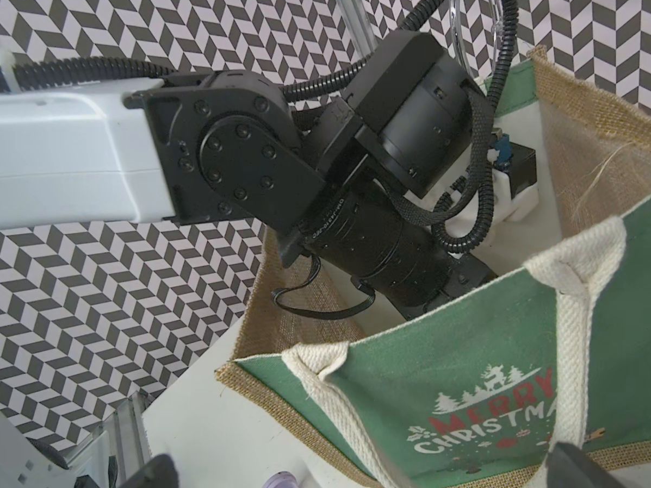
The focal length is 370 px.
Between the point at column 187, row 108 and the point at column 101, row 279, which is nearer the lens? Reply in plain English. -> Depth-wise, of the point at column 101, row 279 and the point at column 187, row 108, the nearer is the point at column 187, row 108.
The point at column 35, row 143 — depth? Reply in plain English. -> Looking through the camera, the point at column 35, row 143 is about 16.6cm away.
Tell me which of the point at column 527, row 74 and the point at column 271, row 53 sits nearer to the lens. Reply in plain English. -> Of the two, the point at column 527, row 74 and the point at column 271, row 53, the one nearest the camera is the point at column 527, row 74.
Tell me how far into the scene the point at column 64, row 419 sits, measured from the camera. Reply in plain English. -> The photo places the point at column 64, row 419 at a depth of 60.8cm.
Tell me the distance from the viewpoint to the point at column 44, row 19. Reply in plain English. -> From the lens, the point at column 44, row 19 is about 49.8cm away.
